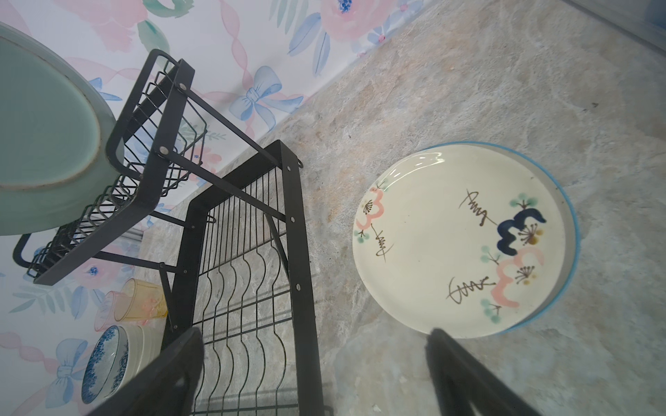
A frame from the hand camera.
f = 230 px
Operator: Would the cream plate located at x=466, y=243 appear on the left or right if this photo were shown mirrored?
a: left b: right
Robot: a: left
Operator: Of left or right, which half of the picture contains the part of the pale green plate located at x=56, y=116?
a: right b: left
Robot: b: left
